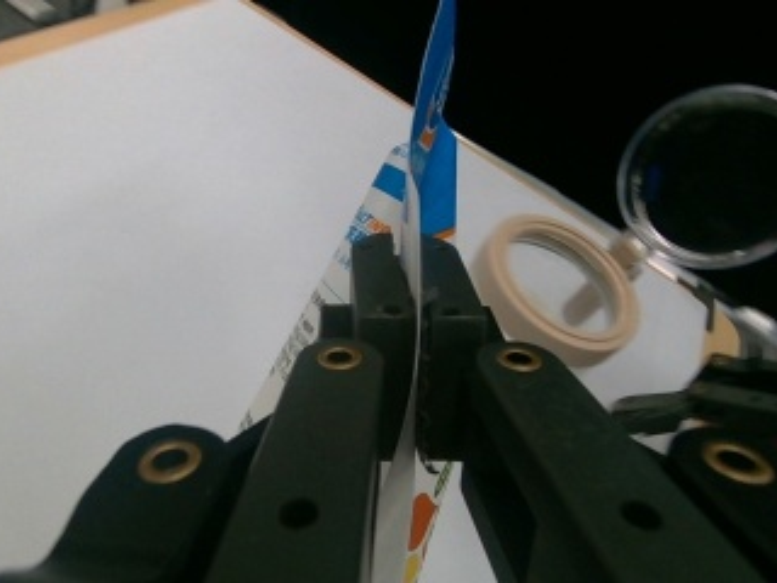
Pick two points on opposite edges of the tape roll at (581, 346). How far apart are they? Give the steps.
Actual span ≈ 7.8 cm
Edges: (481, 252), (635, 329)
Span in the image = √((635 − 481)² + (329 − 252)²) = 172 px
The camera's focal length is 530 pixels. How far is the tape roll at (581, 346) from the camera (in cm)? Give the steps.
Distance from the camera = focal length × actual span / span in the image = 530 × 7.8 / 172 = 24.0 cm
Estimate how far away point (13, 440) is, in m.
0.218
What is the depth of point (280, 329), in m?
0.291
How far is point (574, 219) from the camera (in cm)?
44.8
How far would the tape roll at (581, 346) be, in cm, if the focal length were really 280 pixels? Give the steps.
Distance from the camera = focal length × actual span / span in the image = 280 × 7.8 / 172 = 12.7 cm
